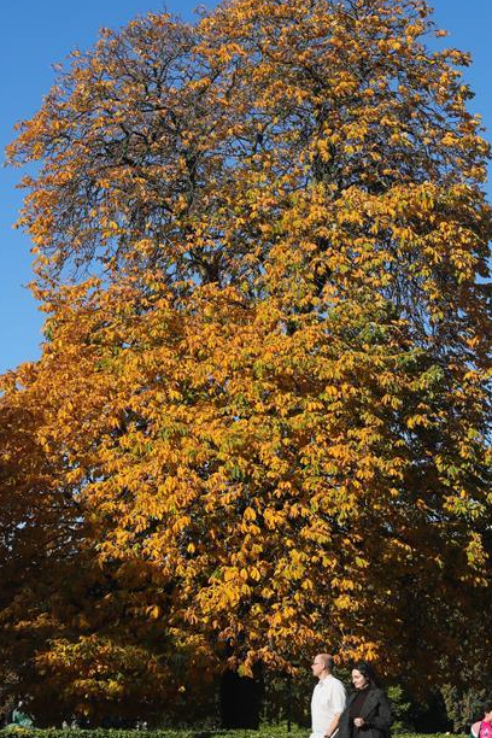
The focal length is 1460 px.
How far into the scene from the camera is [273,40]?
106 feet

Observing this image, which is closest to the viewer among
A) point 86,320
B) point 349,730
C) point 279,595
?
point 349,730

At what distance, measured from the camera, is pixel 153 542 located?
25.0 m

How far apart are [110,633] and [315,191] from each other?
9.78m

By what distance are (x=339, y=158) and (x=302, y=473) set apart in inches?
353

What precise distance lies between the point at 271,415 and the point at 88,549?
440 cm

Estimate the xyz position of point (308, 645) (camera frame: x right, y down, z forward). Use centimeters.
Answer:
(106, 470, 2479)

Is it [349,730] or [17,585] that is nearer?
[349,730]

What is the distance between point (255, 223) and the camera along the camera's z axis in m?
30.5

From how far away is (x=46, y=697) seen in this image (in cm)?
2721

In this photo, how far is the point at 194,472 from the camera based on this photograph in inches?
995

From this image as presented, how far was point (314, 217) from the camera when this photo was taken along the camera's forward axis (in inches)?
1139

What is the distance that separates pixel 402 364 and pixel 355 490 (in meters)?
3.54

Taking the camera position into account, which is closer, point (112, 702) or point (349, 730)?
point (349, 730)

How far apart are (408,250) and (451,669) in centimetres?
851

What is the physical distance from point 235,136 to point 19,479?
947cm

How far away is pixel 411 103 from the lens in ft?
104

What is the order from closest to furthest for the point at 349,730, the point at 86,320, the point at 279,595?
1. the point at 349,730
2. the point at 279,595
3. the point at 86,320

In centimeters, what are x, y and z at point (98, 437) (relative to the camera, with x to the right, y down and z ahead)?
(-285, 131, 2817)

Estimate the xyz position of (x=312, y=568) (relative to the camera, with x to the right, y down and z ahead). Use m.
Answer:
(1.14, 3.41, 24.92)

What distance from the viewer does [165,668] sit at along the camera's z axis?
84.5 ft

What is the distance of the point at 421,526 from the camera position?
2710cm
